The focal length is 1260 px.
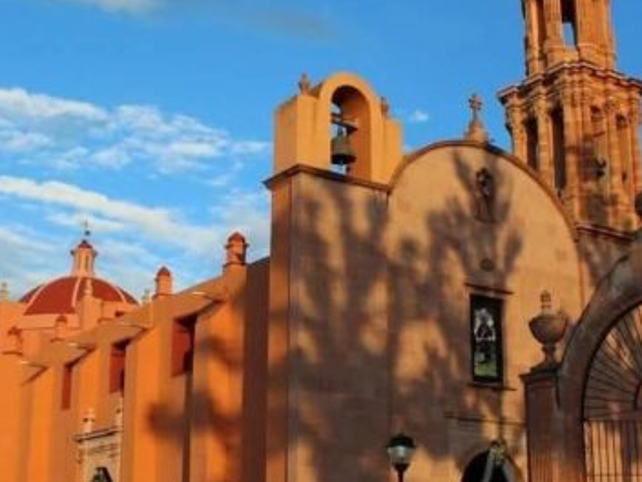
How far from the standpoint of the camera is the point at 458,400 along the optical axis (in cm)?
2461

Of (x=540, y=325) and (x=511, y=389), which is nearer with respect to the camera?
(x=540, y=325)

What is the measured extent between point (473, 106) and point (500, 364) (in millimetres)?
5744

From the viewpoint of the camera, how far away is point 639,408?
25.1 meters

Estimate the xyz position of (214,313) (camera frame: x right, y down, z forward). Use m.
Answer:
(-2.16, 1.46, 25.57)

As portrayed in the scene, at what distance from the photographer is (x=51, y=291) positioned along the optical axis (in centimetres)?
4492

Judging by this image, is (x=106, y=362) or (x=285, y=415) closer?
(x=285, y=415)

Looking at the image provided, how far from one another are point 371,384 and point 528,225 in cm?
581

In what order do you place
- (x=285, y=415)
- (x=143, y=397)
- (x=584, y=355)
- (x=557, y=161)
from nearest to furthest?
(x=584, y=355) → (x=285, y=415) → (x=143, y=397) → (x=557, y=161)

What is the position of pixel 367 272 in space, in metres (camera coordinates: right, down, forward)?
(0.87, 0.60, 23.68)

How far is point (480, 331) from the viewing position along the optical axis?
2551 cm

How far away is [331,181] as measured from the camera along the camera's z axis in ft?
76.9

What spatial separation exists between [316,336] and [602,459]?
605 cm

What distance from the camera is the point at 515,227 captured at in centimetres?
2655

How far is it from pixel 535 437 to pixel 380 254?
6.63m

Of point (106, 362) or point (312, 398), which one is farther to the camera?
point (106, 362)

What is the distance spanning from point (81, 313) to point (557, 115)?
54.7 ft

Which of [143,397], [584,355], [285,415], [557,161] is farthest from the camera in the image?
[557,161]

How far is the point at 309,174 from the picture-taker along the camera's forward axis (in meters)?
23.0

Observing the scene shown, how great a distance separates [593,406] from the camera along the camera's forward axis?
23.4 m

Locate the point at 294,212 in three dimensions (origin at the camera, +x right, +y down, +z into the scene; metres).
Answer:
(-0.48, -0.51, 22.77)

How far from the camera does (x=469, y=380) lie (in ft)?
81.7

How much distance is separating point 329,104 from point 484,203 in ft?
14.0
